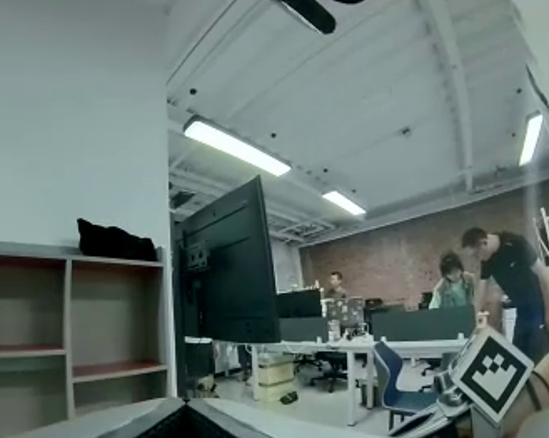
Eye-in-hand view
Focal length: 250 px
**Question:** Identify whichever of the surface at (x=207, y=167) and the surface at (x=82, y=392) lies farther from the camera.
**Answer:** surface at (x=207, y=167)

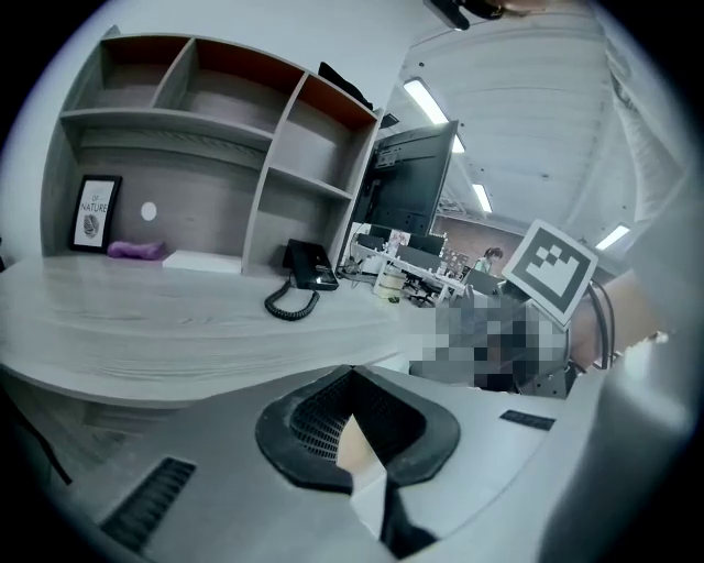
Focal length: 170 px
**Question:** Identify whichever of the surface at (x=436, y=209) and the surface at (x=262, y=348) lies farther from the camera.
**Answer:** surface at (x=436, y=209)

